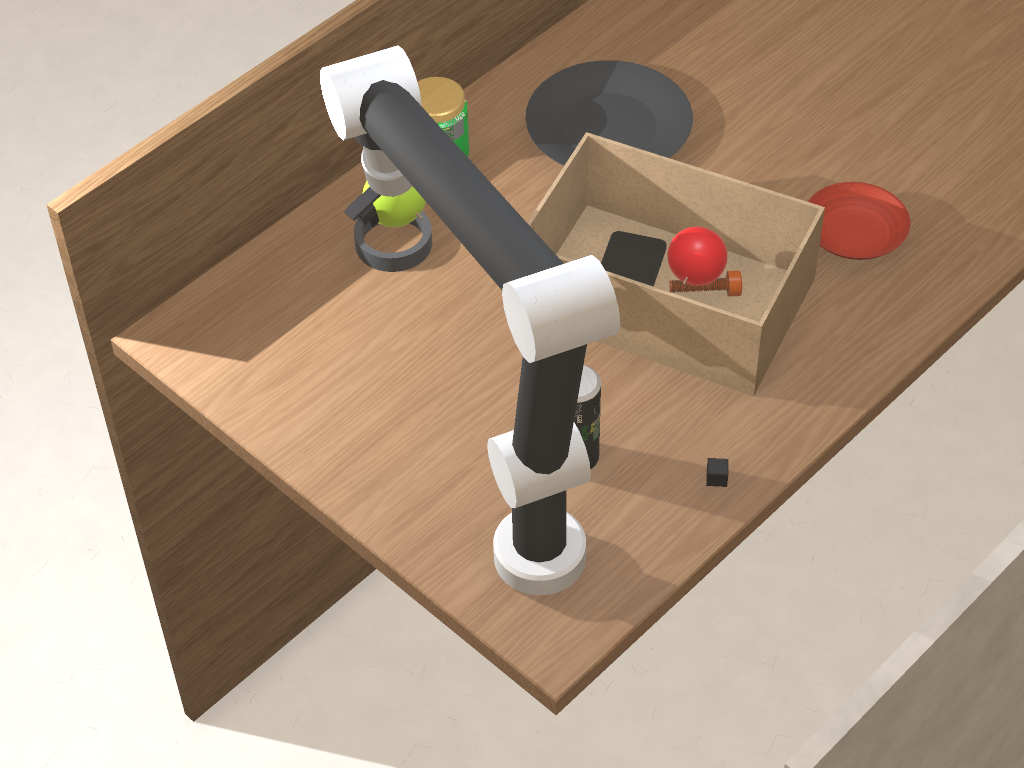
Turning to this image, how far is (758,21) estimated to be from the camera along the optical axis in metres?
2.74

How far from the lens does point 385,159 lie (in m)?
2.15

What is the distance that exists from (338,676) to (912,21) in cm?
129.5

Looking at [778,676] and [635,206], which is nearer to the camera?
[635,206]

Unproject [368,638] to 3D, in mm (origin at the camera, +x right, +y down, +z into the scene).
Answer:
(-223, 395, 3190)

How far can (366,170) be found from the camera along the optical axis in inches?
86.10

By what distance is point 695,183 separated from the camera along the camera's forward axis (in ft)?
7.92

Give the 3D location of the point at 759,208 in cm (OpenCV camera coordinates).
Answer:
(28.9, -20.5, 239.5)

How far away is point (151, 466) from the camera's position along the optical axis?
8.710 ft

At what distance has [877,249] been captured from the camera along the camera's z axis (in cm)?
246.6

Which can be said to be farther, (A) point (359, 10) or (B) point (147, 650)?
(B) point (147, 650)

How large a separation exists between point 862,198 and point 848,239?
0.210 feet

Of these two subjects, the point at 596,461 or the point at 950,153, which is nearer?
the point at 596,461

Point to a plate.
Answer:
(609, 109)

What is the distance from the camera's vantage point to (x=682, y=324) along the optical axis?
229.6 cm

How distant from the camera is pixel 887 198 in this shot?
2.50 m

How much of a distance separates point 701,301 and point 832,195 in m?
0.23

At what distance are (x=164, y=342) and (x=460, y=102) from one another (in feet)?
1.52

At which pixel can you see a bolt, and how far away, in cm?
[720, 283], 241.2 cm
